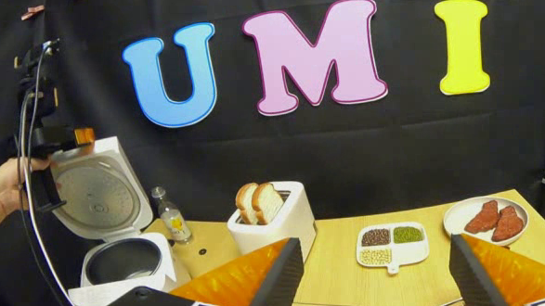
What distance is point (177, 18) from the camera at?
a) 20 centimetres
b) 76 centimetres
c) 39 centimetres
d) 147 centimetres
b
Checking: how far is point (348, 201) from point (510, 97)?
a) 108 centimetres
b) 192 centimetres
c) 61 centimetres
c
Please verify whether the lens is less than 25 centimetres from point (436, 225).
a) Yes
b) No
b
